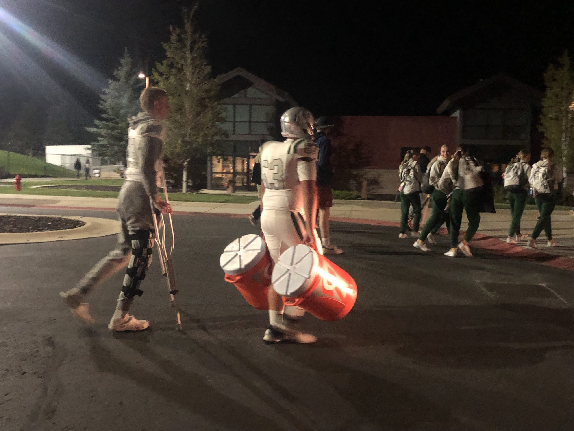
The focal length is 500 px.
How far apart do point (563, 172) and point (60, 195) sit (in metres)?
23.6

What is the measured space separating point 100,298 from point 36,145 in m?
80.6

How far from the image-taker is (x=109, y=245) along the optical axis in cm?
812

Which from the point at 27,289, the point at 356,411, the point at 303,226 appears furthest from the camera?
the point at 27,289

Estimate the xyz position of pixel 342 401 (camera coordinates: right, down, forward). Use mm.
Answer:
(344, 1153, 3113)

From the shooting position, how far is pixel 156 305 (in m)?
5.04

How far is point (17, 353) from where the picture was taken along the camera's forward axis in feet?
12.3

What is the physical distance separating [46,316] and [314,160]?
289cm

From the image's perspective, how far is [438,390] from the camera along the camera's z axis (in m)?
3.28

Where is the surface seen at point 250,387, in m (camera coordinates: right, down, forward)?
(-0.24, 1.12, 3.25)

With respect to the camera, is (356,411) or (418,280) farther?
(418,280)

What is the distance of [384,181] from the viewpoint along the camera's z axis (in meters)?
30.2

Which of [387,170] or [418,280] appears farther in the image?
[387,170]

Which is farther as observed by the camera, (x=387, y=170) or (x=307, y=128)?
(x=387, y=170)

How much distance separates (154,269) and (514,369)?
4565 mm

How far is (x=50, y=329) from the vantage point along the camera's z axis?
428 centimetres

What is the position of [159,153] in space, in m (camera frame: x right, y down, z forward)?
(-1.00, -0.49, 3.92)

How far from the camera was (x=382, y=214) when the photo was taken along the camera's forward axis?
46.9ft

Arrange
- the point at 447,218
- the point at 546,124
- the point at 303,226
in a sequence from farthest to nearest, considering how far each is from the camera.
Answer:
the point at 546,124, the point at 447,218, the point at 303,226

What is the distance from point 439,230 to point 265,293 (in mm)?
7882

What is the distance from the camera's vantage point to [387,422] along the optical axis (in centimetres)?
288

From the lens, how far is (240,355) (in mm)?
3799

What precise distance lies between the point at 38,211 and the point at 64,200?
9.40 feet
